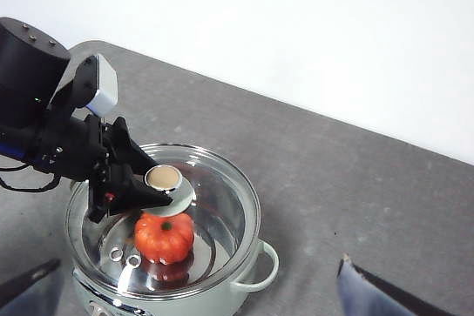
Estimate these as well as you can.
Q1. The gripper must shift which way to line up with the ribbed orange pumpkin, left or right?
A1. left

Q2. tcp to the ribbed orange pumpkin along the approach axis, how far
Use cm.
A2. 34.1

